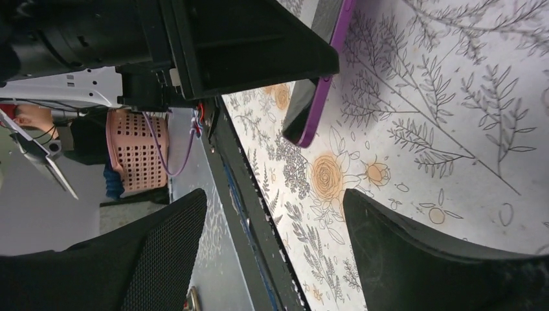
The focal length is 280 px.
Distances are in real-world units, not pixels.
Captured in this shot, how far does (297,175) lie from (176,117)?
62.9 centimetres

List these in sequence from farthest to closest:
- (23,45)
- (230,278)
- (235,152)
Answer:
(230,278)
(235,152)
(23,45)

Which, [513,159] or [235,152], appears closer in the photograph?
[513,159]

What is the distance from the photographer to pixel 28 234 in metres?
1.943

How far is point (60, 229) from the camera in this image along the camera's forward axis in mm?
2021

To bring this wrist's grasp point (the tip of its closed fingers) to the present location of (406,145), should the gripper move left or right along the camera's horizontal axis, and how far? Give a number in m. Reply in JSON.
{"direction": "right", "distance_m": 0.081}

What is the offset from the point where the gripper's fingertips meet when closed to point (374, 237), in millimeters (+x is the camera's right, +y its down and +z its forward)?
(37, 11, -46)

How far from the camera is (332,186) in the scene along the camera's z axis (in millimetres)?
234

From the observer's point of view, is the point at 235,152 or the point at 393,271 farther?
the point at 235,152

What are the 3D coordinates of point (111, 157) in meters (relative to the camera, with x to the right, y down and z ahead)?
(-0.510, -0.003, 0.853)

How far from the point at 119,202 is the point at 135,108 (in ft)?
7.030

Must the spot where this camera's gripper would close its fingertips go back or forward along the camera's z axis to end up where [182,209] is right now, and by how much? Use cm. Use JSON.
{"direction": "back", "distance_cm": 3.9}

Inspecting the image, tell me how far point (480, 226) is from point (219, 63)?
0.508ft

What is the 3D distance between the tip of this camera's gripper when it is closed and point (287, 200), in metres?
0.152

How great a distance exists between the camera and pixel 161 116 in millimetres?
984

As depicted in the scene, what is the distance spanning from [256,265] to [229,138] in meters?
0.191

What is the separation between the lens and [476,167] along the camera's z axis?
140 millimetres

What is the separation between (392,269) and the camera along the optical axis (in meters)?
0.087

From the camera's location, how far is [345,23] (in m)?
0.158

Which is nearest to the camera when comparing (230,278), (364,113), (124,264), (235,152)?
(124,264)

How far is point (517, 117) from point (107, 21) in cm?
20.7

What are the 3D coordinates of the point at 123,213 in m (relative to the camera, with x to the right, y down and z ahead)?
(-1.230, 0.439, 2.231)

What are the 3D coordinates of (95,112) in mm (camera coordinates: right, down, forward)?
(-562, -143, 858)

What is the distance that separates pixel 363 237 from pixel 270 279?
0.824ft

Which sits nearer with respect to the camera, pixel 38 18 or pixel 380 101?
pixel 38 18

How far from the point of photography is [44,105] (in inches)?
28.84

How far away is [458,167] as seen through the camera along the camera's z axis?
0.147 meters
